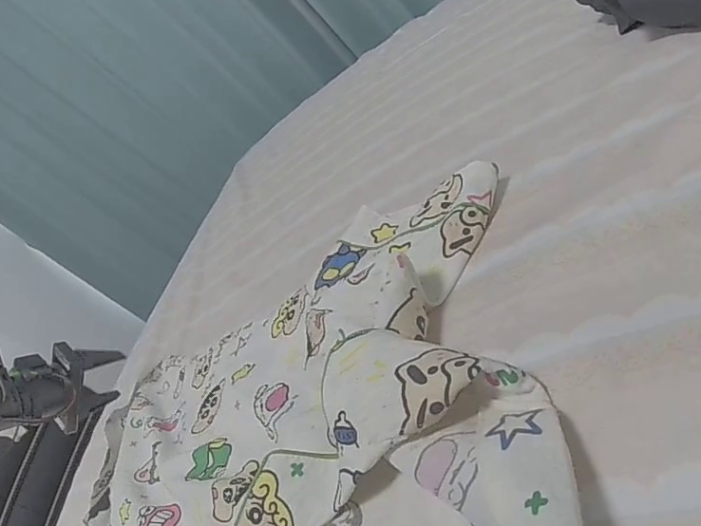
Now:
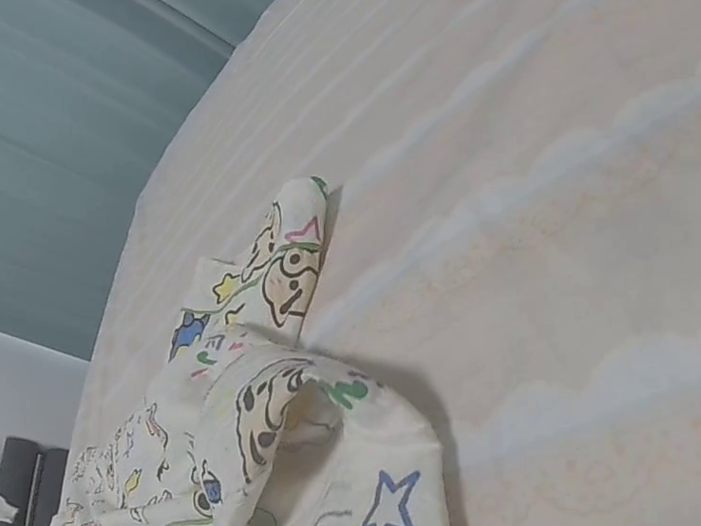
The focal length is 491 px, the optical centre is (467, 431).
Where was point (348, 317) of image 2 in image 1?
[518, 256]
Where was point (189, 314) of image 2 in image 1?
[345, 246]
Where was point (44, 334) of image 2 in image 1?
[97, 274]
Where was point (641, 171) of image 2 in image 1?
out of view
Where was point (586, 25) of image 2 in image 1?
out of view
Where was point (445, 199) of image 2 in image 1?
[605, 196]
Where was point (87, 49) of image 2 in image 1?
[221, 20]
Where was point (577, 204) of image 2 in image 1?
[700, 209]
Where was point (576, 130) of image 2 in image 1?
out of view
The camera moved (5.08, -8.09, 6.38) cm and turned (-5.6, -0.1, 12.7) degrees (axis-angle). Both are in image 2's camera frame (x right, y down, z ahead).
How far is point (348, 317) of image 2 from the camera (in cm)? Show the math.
In image 1: (518, 256)
Lens distortion: small
Corrected for the turn = (518, 256) rotated by (5.6, 0.1, -12.7) degrees = (474, 193)
Parallax in x = 474 − 348 = 126 px
Pixels from centre = 474 − 467 = 7 px
Depth = (focal length × move right − pixels from centre × move ahead) ÷ parallax = (491 × 5.08 − 7 × 6.38) ÷ 126 = (2494.28 − 44.66) ÷ 126 = 2449.62 ÷ 126 = 19.4 cm
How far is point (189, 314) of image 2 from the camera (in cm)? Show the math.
In image 1: (345, 246)
Lens distortion: too large to triangulate
Depth by eye ≈ 29.0 cm
